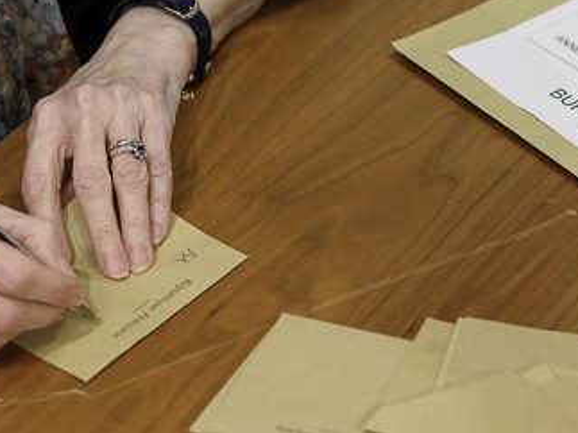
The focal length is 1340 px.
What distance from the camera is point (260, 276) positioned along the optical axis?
0.91 meters

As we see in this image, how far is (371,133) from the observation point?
101 cm

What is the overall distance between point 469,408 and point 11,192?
393 millimetres

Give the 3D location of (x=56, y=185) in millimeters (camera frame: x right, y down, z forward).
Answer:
(-163, -22, 965)

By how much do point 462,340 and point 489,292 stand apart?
0.20 ft

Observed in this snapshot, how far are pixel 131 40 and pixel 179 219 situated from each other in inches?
8.2

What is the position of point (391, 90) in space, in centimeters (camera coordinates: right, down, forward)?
(8, -10, 105)

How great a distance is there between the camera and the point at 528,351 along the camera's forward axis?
828mm

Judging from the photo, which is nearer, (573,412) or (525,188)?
(573,412)

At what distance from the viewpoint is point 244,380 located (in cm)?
83

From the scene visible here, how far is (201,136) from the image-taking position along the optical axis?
1032 millimetres

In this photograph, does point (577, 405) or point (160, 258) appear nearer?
point (577, 405)

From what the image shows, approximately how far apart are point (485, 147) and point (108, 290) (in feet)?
0.97

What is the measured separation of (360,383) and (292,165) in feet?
0.75

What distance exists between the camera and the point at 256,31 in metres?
1.14

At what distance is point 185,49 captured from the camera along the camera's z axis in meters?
1.09

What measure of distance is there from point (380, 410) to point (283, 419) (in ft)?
0.19

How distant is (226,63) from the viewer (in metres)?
1.11

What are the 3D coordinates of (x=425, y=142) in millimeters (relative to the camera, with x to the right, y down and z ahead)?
(102, -55, 1001)

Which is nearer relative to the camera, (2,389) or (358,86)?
(2,389)

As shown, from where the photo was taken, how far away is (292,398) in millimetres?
811
